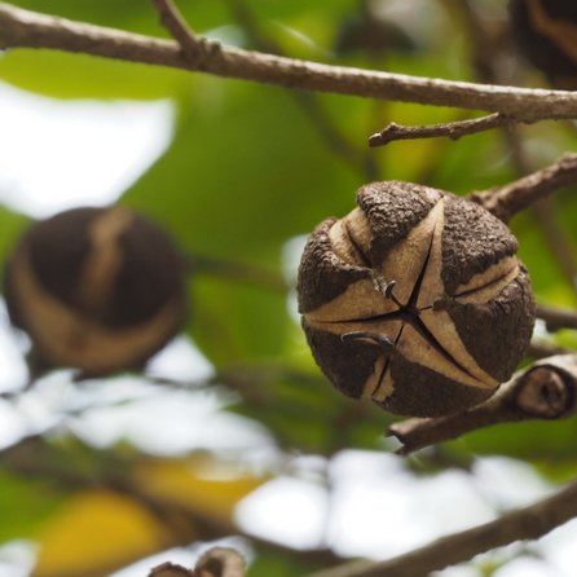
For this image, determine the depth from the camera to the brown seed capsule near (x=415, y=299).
12.4 inches
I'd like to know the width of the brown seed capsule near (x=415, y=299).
1.5 inches
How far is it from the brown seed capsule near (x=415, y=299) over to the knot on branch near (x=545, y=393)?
1.2 inches
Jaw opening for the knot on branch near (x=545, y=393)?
0.3 inches
